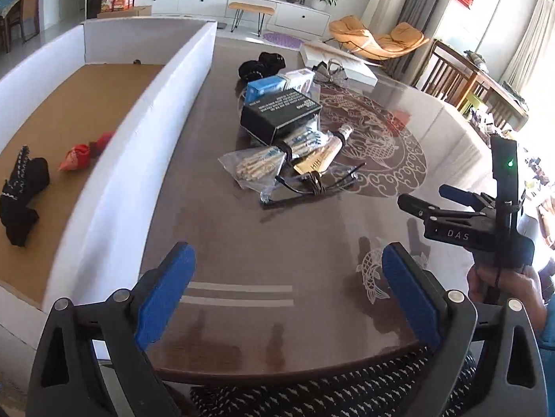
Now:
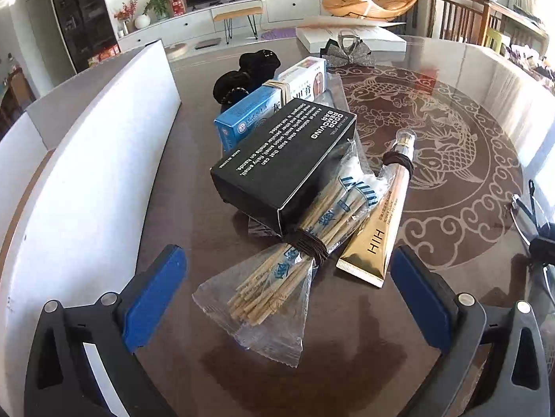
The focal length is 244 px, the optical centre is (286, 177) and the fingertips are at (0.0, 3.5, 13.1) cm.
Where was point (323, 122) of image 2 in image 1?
[304, 103]
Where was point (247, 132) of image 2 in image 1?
[264, 95]
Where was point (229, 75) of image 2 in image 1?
[252, 62]
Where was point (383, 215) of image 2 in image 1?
[322, 154]
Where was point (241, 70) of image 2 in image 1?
[259, 62]
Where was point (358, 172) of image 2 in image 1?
[315, 128]
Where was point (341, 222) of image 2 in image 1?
[302, 144]
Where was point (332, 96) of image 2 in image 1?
[311, 95]
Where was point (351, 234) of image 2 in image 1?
[304, 155]
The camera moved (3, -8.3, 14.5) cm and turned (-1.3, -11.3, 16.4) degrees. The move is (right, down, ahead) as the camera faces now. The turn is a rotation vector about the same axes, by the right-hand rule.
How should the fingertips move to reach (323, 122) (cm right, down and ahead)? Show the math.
In image 1: (304, 103)
Lens distortion: too large to triangulate
Depth by eye ≈ 17.8 cm
Right of the camera = (x - centre x) · depth / focal length = (323 - 286) · 17.8 / 244 = 2.7 cm
Down from the camera = (y - centre y) · depth / focal length = (122 - 177) · 17.8 / 244 = -4.0 cm
From the fingertips = (right, down, depth) - fingertips = (2.7, -4.0, 17.8) - (0.0, 3.5, 13.1) = (2.7, -7.5, 4.7) cm
Would the fingertips close on that exact spot? no
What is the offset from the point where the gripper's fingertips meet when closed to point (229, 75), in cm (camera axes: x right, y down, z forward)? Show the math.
In image 1: (252, 62)
Lens distortion: too large to triangulate
Depth by eye ≈ 27.5 cm
Right of the camera ≈ -7.0 cm
Down from the camera ≈ -12.5 cm
From the fingertips = (right, down, depth) - fingertips = (-7.0, -12.5, 27.5) - (0.0, 3.5, 13.1) = (-7.0, -16.0, 14.4) cm
Would the fingertips close on that exact spot? no
